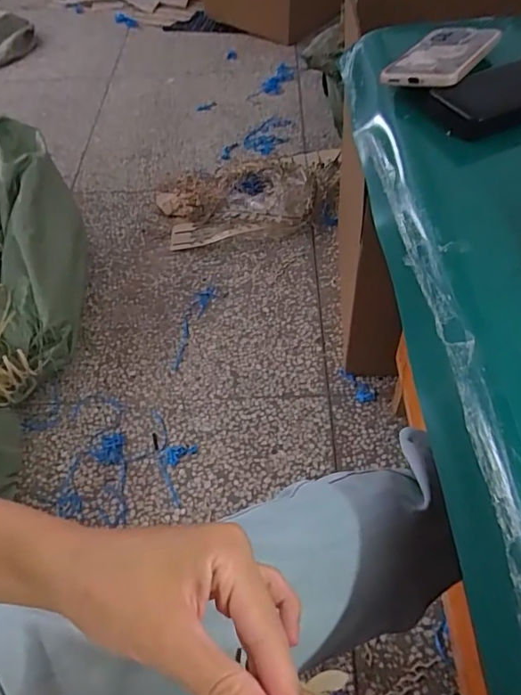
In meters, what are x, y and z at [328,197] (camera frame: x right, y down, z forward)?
(0.216, -0.477, 1.661)

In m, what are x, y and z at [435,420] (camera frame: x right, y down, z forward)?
(0.126, 0.052, 0.373)

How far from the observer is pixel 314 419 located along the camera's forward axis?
1.197 m

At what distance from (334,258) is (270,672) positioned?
1.408 meters

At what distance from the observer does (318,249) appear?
156.0cm

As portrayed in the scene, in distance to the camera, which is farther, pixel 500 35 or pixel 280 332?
pixel 280 332

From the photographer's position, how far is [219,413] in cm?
122.0

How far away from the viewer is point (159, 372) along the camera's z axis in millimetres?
1306

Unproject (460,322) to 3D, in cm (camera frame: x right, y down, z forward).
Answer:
(13.9, -1.7, 36.0)

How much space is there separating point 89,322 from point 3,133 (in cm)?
53.1

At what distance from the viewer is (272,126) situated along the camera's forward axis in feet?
6.434

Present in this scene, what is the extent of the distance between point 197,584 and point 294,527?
0.555 ft

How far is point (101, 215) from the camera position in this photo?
1691 millimetres

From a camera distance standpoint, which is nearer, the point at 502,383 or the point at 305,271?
the point at 502,383

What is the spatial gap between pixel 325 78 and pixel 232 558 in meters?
1.865

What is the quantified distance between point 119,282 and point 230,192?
0.461m

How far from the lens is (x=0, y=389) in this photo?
45.28 inches

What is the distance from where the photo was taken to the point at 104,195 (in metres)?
1.745

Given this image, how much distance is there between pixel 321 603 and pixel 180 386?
958mm

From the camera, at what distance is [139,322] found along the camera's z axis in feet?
4.646

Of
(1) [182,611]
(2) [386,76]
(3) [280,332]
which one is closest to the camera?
(1) [182,611]

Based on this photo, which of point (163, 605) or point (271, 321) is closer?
point (163, 605)

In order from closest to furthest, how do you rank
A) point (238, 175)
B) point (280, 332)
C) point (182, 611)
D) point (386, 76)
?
point (182, 611), point (386, 76), point (280, 332), point (238, 175)
